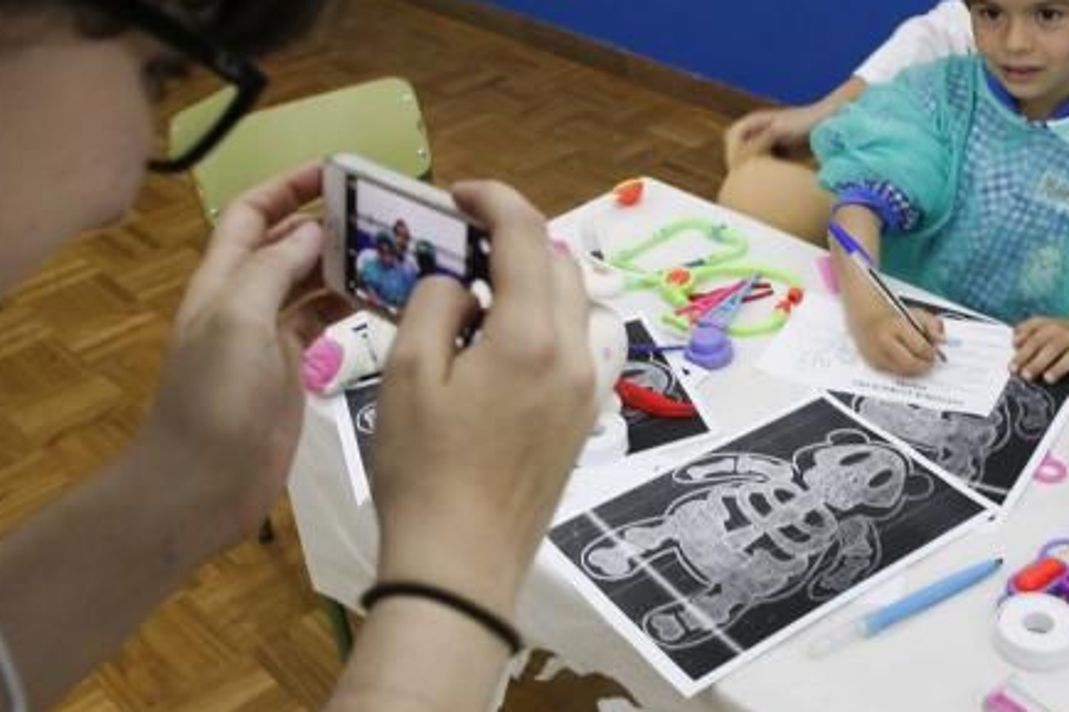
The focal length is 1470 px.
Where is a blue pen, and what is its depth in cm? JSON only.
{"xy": [905, 607], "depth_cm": 97.8}
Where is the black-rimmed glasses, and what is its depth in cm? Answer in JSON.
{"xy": [168, 35], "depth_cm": 58.8}
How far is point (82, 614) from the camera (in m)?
0.808
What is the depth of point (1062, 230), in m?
1.531
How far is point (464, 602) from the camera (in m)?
0.650
